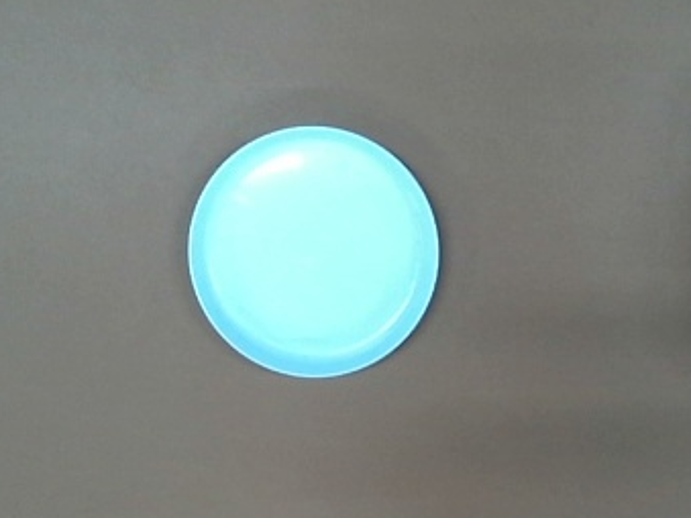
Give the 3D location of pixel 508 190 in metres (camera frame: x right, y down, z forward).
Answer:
(0.124, -0.051, 0.601)

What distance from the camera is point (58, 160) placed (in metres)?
0.613

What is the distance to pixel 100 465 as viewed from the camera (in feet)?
2.062

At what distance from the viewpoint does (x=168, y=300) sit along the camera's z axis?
2.025ft

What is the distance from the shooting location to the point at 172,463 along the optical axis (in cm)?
62.6

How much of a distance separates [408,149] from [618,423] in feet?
0.891

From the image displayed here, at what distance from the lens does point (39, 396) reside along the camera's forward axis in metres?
0.626

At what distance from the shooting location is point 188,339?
2.030ft

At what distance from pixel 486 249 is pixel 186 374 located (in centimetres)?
25.2

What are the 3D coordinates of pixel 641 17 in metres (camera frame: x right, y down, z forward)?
(0.217, -0.176, 0.588)

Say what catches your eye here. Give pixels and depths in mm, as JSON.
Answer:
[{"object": "blue plate", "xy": [314, 251], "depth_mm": 607}]

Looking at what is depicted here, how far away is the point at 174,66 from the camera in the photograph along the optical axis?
0.604 m

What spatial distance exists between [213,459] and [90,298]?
0.516 ft

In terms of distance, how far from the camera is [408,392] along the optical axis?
24.22 inches

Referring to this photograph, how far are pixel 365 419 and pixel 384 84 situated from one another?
0.255 meters
